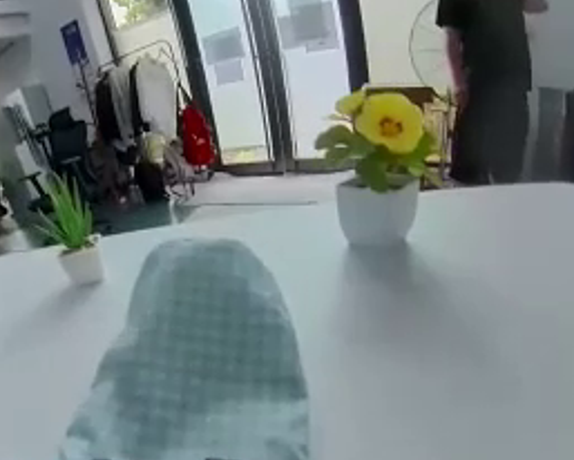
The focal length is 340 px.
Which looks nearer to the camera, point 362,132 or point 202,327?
point 202,327

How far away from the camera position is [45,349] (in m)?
0.239

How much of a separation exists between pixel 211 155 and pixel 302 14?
5.078 feet

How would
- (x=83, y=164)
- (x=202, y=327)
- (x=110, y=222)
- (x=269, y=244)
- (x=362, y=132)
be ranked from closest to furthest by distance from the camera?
(x=202, y=327) < (x=362, y=132) < (x=269, y=244) < (x=83, y=164) < (x=110, y=222)

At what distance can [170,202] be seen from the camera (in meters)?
3.254

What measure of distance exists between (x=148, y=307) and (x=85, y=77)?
13.341ft

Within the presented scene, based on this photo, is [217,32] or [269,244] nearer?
[269,244]

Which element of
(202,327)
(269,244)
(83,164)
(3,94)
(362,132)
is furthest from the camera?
(3,94)

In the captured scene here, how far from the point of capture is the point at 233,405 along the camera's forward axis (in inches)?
6.59

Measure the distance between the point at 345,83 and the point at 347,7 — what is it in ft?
2.113

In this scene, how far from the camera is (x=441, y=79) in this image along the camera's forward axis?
8.315ft

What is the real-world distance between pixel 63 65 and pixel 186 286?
4.324 m

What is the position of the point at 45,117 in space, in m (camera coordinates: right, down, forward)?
(-2.782, -1.539, 3.378)

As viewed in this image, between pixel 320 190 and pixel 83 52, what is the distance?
2.900 meters

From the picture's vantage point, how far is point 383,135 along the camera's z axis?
1.014 ft

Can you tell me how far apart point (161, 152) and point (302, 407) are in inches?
136.46

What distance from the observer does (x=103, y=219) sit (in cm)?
297.9

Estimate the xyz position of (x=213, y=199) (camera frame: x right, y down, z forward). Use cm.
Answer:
(-66.6, -29.2, 313.0)

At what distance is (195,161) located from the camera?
3.287 m

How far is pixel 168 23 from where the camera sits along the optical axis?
10.354 feet

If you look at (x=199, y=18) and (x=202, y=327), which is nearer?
(x=202, y=327)

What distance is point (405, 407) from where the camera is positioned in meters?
0.192

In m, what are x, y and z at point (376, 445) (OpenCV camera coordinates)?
(0.056, 0.112, 0.168)
